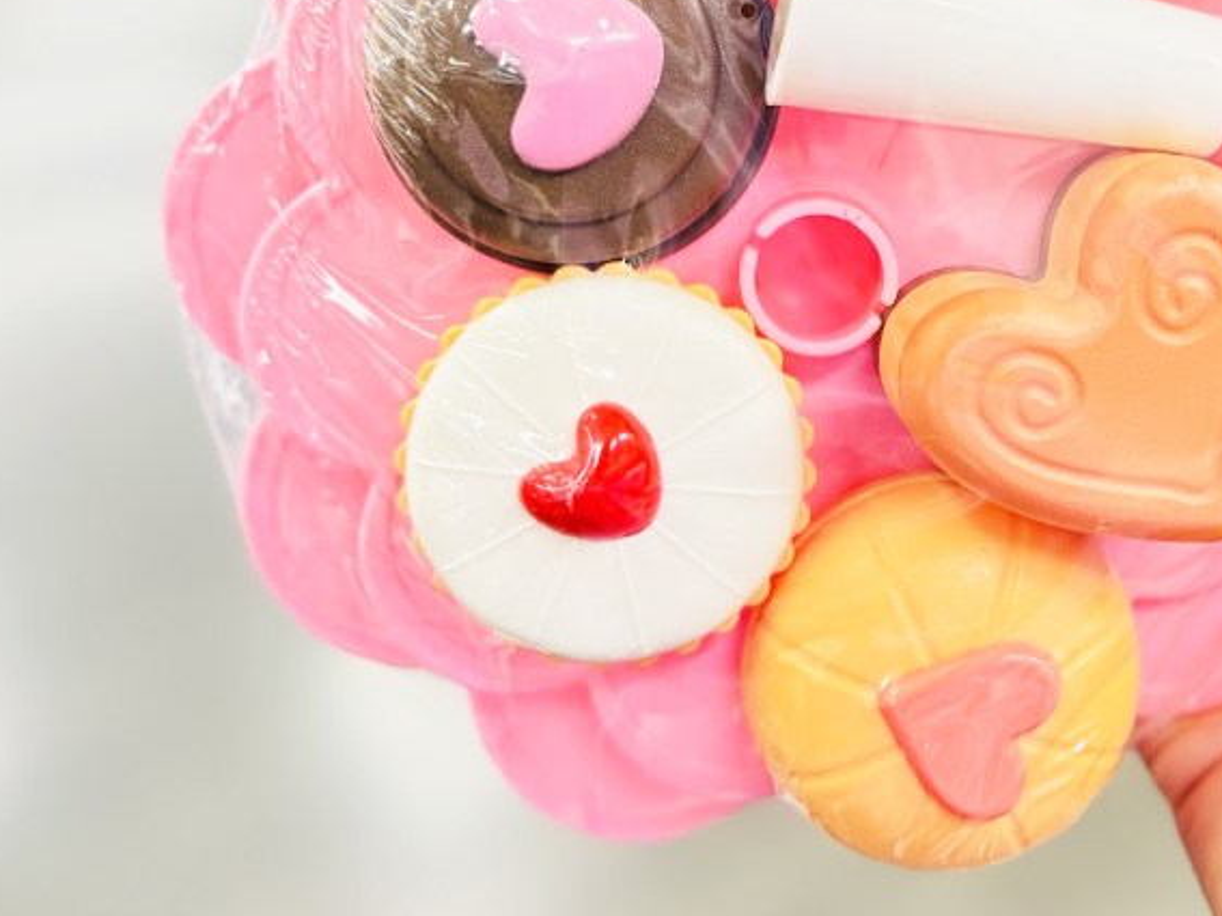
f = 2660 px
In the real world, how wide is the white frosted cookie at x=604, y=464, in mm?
52 millimeters

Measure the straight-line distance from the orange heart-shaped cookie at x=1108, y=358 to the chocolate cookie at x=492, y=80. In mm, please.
87 millimeters

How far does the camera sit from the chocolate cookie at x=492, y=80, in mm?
336 millimeters

